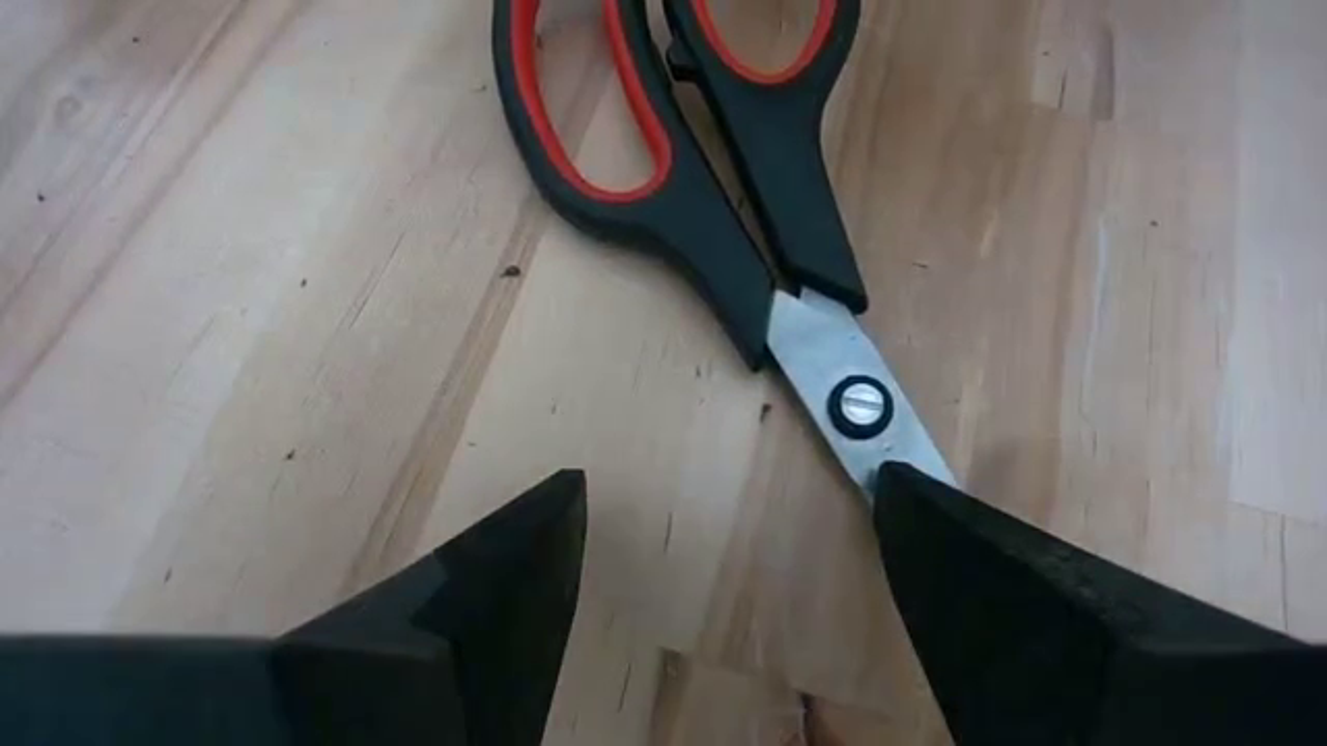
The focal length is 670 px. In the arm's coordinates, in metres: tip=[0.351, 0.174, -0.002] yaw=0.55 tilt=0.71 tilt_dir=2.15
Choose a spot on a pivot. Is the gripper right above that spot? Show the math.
Pivot: at (861, 407)
Going straight down, the gripper lands at: (730, 494)
Offset right in the picture: about 0.021 m
Offset up in the picture: about 0.014 m
Picture right, in the arm's axes = (cos(yaw), sin(yaw)) = (cos(0.55), sin(0.55)) = (0.853, 0.523)
Picture up, in the arm's axes = (-sin(yaw), cos(yaw)) = (-0.523, 0.853)
Move = offset right * picture right + offset up * picture up = 0.021 * (0.853, 0.523) + 0.014 * (-0.523, 0.853) = (0.011, 0.023) m
Goal = tip + move = (0.351, 0.174) + (0.011, 0.023) = (0.362, 0.197) m
Distance to move = sqrt(0.011^2 + 0.023^2) = 0.025 m
Lined up (within 0.02 m)? 0.025 >= 0.02, so no
